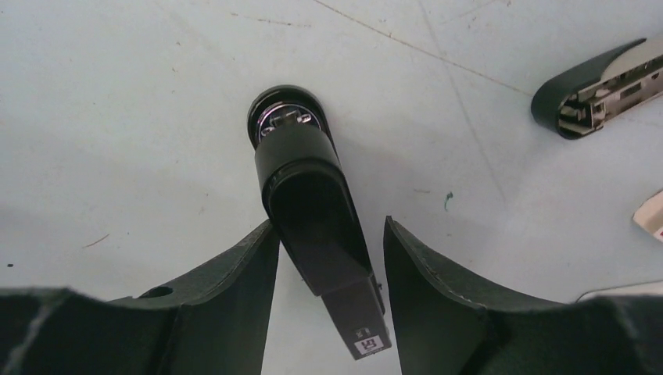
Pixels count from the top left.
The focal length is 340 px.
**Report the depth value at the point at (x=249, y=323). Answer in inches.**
3.7 inches

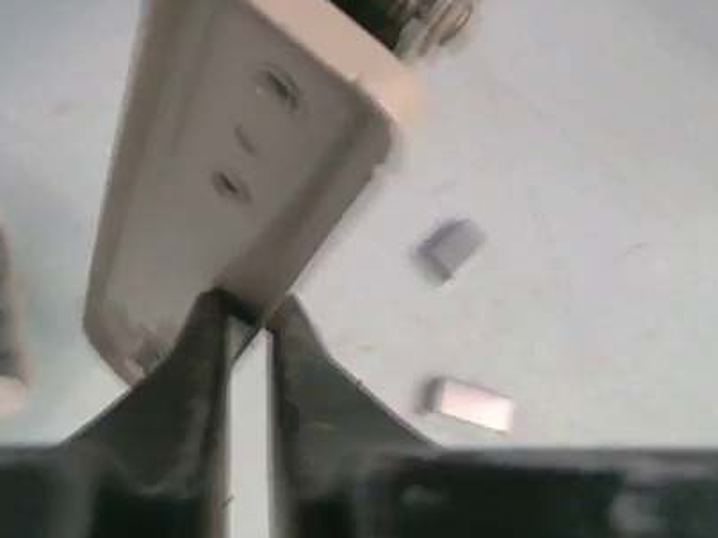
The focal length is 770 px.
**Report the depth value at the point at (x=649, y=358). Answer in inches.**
12.3 inches

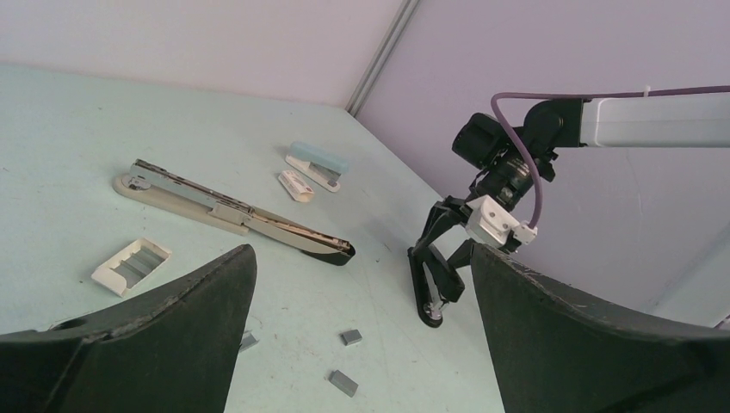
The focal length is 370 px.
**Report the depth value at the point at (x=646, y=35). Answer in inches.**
25.9 inches

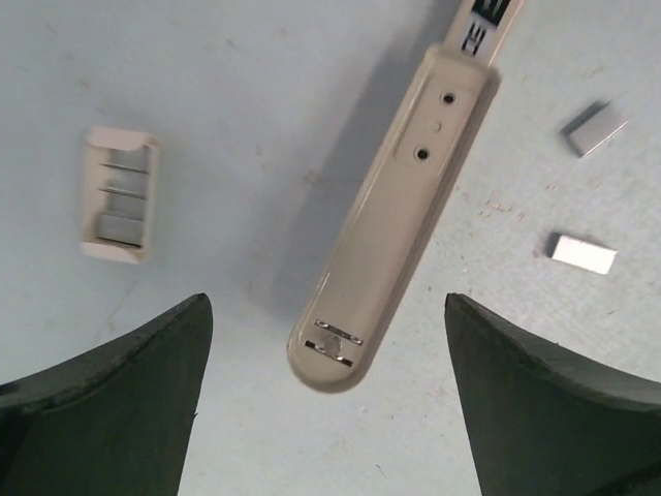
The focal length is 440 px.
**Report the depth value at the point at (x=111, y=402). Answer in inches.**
3.2 inches

